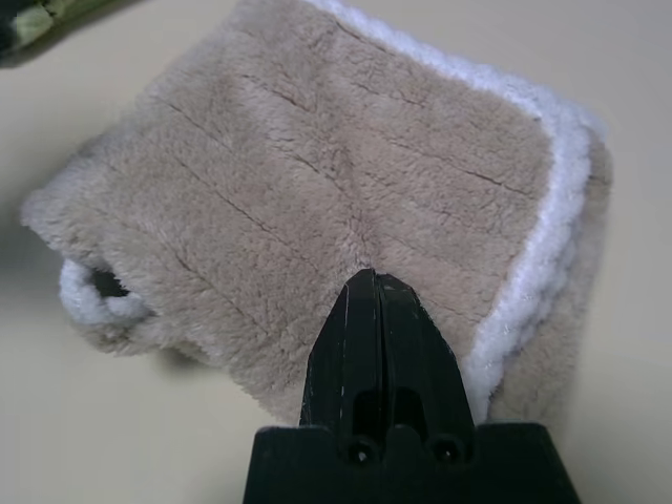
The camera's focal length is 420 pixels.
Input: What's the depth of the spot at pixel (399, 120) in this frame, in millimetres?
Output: 145 millimeters
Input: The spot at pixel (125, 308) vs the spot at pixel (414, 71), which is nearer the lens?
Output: the spot at pixel (125, 308)
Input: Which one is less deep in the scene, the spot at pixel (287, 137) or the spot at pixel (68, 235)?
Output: the spot at pixel (68, 235)
